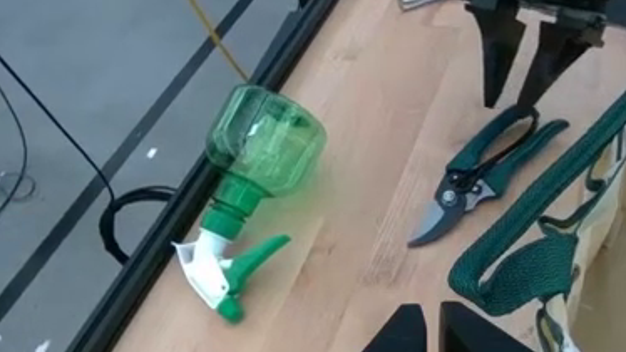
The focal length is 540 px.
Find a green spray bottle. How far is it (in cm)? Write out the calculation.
Location: (266, 136)
Opposite edges: (207, 302), (282, 96)
Apparent span = sqrt((282 - 207)**2 + (302 - 96)**2) = 219 px
True span ~ 16.5 cm
Depth = focal length * true span / apparent span = 540 * 16.5 / 219 = 40.7 cm
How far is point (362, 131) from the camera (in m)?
0.494
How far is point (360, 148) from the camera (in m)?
0.482
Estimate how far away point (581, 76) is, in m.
0.490
